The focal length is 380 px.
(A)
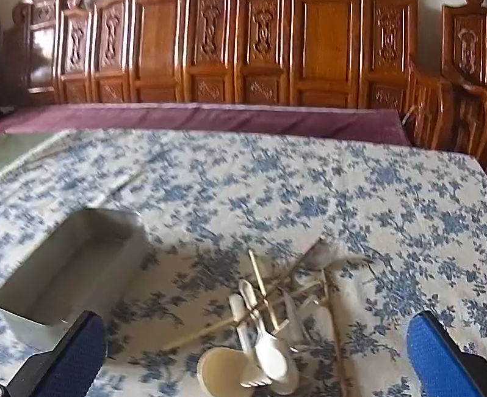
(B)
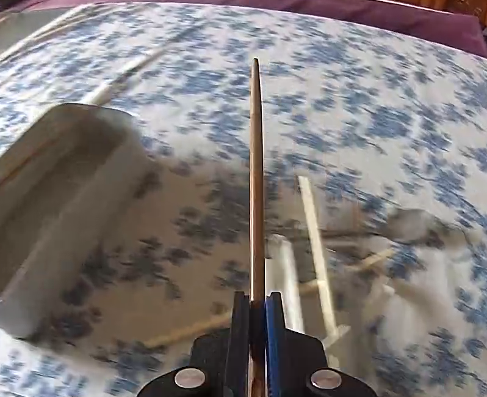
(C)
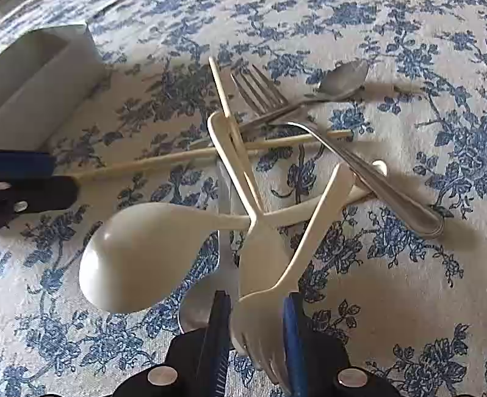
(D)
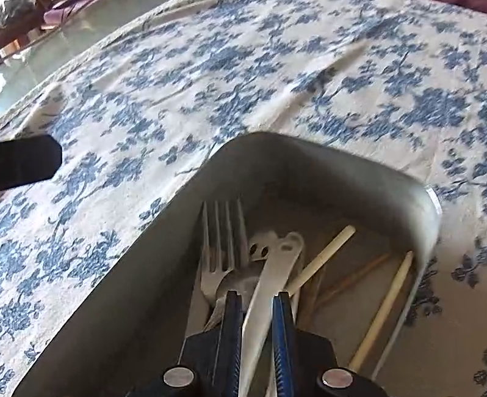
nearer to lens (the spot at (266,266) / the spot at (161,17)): The spot at (266,266)
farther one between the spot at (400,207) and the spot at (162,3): The spot at (162,3)
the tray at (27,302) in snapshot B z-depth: 21.9 centimetres
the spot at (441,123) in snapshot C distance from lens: 23.1 centimetres
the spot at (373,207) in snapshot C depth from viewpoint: 19.8 centimetres
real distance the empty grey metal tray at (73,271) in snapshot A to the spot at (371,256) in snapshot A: 39.8 centimetres
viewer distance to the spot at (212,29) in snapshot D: 46.4 centimetres
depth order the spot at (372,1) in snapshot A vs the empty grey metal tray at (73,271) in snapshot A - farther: The spot at (372,1) in snapshot A
